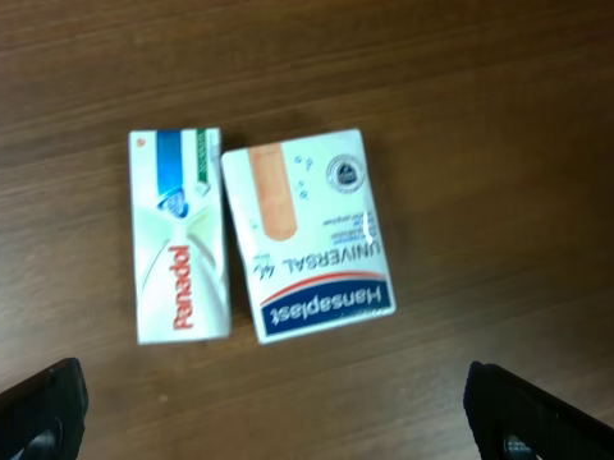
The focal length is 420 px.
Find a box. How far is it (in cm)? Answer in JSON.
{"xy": [181, 262], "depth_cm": 23.2}
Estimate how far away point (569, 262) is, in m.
0.29
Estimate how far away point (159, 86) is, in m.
0.26
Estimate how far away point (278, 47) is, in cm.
26.8
